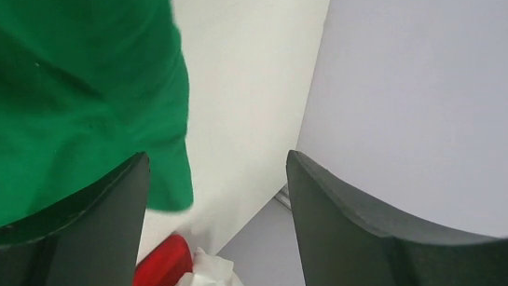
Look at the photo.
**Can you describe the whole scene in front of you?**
A green, cloth-like item fills the left side of the view and lies over a pale, cream-coloured surface, with a plain grey area to the right. Near the bottom, between your two dark gripper jaws, there is a red object with a whitish, crumpled-looking item beside it. The image is somewhat blurry.

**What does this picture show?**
It shows a green cloth-like item on a pale surface, with a red object and a whitish crumpled item near the bottom, seen between two dark gripper jaws.

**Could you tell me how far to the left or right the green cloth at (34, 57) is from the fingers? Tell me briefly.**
9 cm to the left.

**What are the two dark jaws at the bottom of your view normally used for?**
They are normally used for gripping and holding objects.

